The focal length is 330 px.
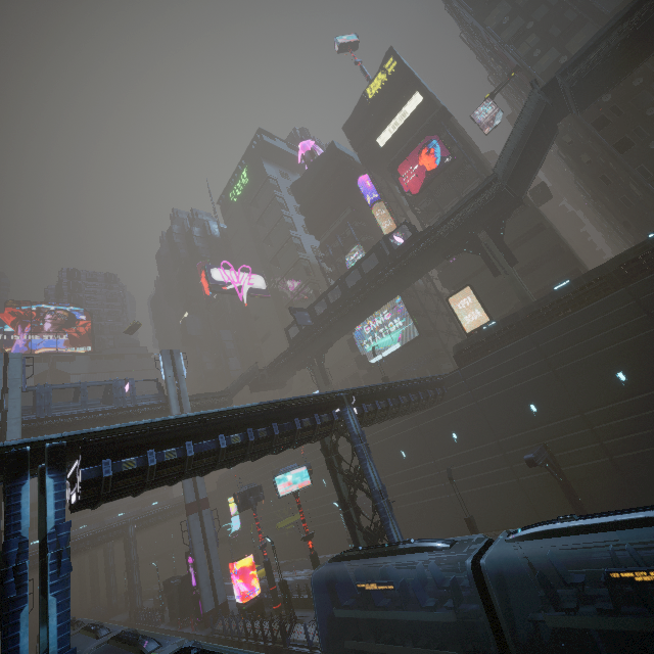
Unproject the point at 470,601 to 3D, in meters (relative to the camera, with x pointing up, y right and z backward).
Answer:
(-9.03, 4.72, -10.76)

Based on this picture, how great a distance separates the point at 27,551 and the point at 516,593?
13.7 m

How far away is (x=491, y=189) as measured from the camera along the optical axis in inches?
1050

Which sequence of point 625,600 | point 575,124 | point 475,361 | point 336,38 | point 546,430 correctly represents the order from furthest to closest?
point 336,38 → point 575,124 → point 475,361 → point 546,430 → point 625,600

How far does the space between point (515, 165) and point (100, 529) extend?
69.0m

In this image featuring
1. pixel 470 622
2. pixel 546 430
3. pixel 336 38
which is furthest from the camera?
pixel 336 38

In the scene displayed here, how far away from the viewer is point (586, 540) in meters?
18.6

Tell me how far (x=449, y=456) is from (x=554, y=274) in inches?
799

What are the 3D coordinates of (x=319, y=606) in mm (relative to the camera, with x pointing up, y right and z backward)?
(-11859, -325, -13875)

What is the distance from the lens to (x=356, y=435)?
18359mm

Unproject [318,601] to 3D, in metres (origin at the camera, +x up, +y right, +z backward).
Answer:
(-11.71, -0.37, -13.95)

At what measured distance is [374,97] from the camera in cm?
4812

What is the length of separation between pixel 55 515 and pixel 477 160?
1803 inches

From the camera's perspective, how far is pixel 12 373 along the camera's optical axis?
2883cm

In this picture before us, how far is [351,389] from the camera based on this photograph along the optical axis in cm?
1959

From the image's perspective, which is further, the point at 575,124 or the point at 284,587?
the point at 575,124

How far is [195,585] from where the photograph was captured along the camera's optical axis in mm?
31906

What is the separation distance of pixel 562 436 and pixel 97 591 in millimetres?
86873

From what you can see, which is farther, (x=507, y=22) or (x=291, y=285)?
(x=291, y=285)

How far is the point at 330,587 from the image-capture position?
47.9ft

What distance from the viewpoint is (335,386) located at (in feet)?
192

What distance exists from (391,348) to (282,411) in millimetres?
30637

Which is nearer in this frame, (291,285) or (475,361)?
(475,361)
